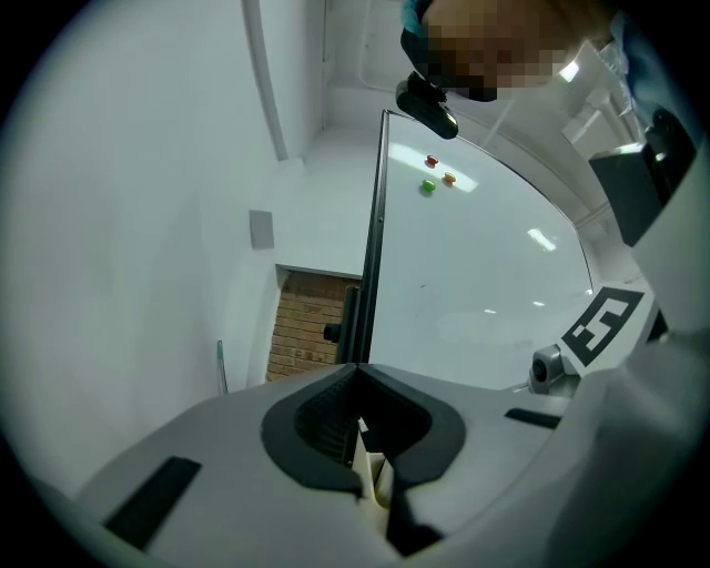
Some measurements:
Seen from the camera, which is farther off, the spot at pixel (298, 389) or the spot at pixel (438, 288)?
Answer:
the spot at pixel (438, 288)
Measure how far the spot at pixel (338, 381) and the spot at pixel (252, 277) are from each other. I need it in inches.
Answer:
approximately 35.4 inches
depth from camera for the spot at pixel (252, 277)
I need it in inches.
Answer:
approximately 31.5 inches
